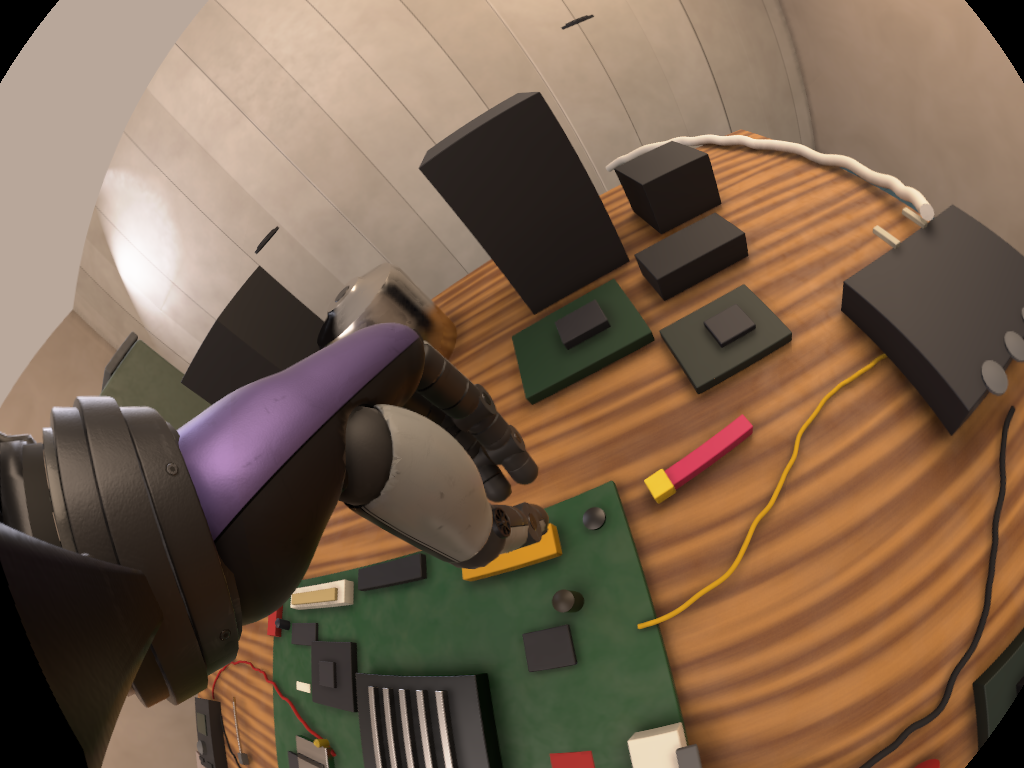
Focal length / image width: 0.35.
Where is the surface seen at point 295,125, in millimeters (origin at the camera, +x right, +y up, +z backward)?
(-1031, 1231, -1168)

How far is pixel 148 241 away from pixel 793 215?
116.35 inches

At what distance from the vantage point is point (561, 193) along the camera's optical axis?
530mm

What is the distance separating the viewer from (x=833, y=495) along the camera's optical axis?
260 millimetres

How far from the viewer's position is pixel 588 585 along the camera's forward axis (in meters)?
0.355

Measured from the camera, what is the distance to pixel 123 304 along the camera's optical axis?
145.4 centimetres

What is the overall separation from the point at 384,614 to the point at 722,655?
48.5cm

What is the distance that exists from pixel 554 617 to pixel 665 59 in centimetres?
217.0

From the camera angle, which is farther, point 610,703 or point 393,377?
point 610,703

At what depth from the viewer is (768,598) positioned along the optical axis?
9.79 inches

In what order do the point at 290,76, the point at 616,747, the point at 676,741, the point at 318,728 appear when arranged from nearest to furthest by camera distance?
the point at 676,741 < the point at 616,747 < the point at 318,728 < the point at 290,76

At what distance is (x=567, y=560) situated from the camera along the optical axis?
386 mm

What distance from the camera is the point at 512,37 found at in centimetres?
106.2

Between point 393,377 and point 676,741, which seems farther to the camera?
point 676,741

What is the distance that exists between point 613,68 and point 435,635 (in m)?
2.109

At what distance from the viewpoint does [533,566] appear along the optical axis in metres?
0.404

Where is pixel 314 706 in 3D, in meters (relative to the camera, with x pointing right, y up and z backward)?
(-0.376, -0.614, -0.407)

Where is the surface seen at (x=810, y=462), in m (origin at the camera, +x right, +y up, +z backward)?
(0.332, -0.087, -0.294)

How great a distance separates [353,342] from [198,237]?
90.76 inches

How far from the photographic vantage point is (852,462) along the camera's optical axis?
26.1cm

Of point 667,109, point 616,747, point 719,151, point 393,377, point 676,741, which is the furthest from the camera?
point 667,109

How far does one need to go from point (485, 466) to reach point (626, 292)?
44.4cm

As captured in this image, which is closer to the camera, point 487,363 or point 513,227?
point 513,227
